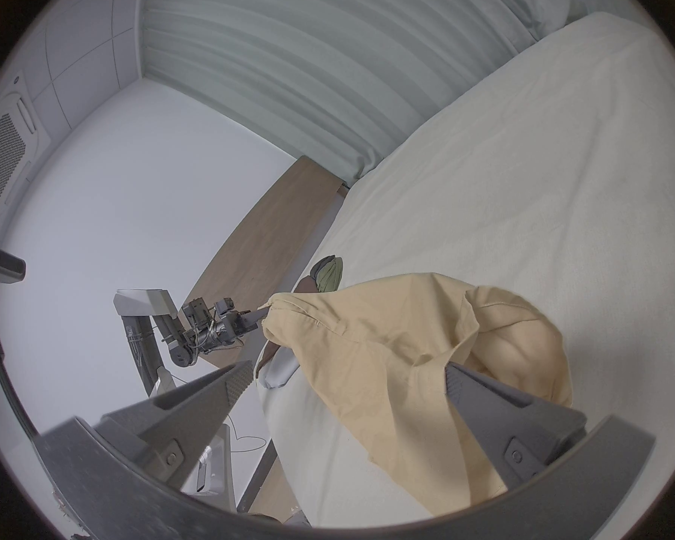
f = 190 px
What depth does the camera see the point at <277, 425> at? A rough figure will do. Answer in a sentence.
Relative to the camera, the point at <277, 425> sits at a depth of 406 mm.
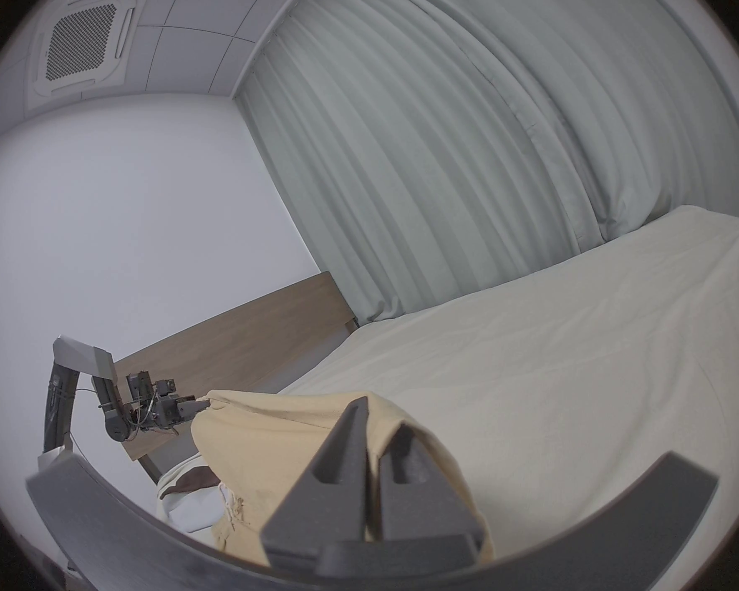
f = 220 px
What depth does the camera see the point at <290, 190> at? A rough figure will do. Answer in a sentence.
Relative to the camera, the point at <290, 190> sits at a depth of 1418 mm.
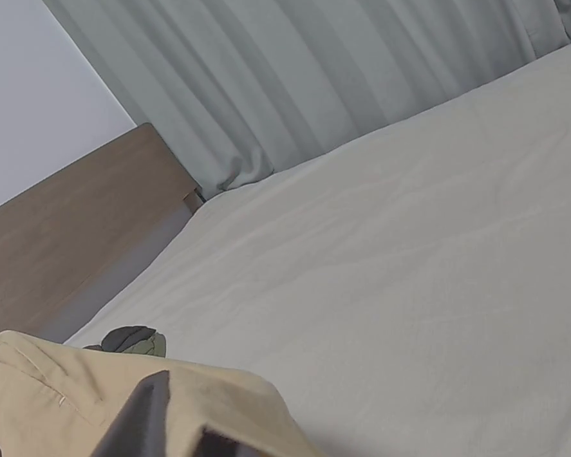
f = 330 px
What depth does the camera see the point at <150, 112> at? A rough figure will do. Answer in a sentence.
Relative to the camera, the point at <150, 112> sits at a depth of 1325 mm.
